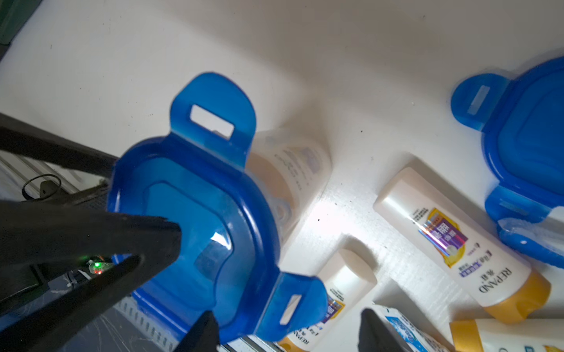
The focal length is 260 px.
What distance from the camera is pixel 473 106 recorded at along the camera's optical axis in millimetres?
174

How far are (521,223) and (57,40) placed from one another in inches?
19.13

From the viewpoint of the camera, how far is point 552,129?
0.161 m

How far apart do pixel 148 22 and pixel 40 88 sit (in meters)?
0.202

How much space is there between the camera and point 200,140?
0.351 feet

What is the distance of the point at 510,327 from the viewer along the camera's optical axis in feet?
0.600

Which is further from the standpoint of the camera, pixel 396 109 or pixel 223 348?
pixel 223 348

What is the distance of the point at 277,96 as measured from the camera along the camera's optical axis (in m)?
0.230

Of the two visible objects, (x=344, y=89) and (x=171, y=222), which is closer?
(x=171, y=222)

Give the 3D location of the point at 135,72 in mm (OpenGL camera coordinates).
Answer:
(-156, 103, -281)

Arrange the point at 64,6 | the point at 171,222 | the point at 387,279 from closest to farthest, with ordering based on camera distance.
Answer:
1. the point at 171,222
2. the point at 387,279
3. the point at 64,6

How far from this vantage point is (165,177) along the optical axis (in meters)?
0.107

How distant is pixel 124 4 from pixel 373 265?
33.9 cm

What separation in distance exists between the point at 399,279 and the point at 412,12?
0.637ft

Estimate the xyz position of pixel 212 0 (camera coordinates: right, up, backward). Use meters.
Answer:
(-0.062, 0.146, -0.234)

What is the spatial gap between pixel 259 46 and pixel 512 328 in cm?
27.5

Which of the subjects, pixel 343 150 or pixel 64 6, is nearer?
pixel 343 150

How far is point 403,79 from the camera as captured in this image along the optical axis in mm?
193

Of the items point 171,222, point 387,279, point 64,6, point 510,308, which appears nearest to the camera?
point 171,222

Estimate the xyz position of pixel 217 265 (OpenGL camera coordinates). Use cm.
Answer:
(-2.6, -3.4, -10.8)

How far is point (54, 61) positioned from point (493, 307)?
49.7 cm

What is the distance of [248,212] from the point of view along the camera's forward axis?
0.097m

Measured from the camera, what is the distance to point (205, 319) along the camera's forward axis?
8.8 cm
